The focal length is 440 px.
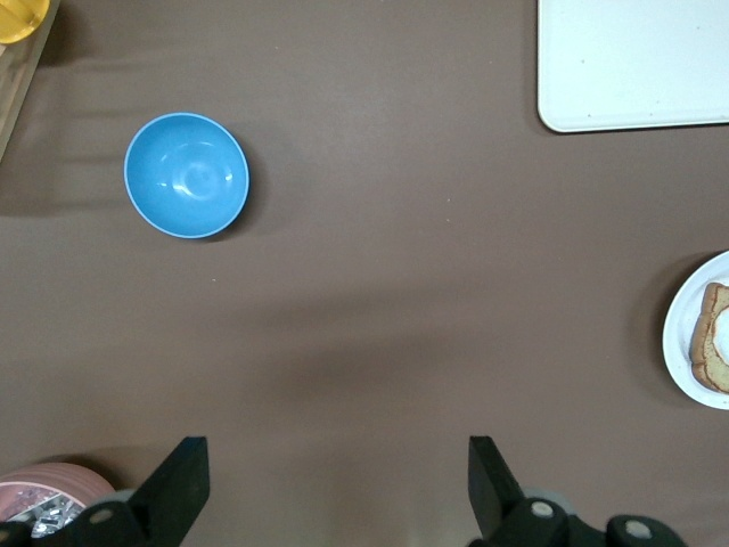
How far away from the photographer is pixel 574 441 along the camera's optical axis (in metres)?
0.617

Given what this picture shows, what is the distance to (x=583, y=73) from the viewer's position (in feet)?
1.736

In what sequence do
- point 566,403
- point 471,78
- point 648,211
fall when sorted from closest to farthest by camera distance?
point 471,78 < point 648,211 < point 566,403

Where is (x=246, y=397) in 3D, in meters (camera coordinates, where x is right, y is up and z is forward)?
(-0.161, -0.157, 0.585)

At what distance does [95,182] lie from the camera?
20.85 inches

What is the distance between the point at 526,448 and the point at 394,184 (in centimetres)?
40.9

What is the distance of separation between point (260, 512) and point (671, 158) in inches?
28.39

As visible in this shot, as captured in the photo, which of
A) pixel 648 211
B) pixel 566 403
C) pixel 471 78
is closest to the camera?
pixel 471 78

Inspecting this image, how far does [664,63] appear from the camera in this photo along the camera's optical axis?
53.0 centimetres

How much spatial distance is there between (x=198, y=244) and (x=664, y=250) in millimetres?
600

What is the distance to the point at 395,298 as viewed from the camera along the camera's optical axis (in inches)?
22.42

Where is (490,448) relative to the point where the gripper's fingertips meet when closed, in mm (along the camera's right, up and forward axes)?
(49, 9, -26)

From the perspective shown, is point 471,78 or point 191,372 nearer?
point 471,78

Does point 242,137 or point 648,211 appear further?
point 648,211

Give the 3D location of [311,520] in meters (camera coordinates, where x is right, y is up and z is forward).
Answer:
(-0.080, -0.343, 0.622)

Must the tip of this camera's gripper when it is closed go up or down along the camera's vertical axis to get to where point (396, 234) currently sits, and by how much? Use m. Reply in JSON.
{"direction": "up", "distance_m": 0.118}

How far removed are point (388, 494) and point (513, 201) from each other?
17.09 inches

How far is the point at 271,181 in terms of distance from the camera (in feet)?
1.764

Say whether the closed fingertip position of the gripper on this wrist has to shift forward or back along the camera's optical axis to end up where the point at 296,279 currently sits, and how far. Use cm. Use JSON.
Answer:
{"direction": "forward", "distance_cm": 39.6}

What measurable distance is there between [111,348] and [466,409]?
476 millimetres

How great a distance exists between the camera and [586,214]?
560 mm

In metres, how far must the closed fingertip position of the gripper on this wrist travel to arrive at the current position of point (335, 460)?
0.483

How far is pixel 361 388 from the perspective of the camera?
0.589 meters

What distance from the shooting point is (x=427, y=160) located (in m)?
0.541

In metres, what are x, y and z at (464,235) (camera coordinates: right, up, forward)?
(0.121, 0.055, 0.559)

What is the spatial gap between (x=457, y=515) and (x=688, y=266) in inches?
18.37

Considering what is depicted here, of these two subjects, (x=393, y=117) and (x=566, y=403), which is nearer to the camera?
(x=393, y=117)
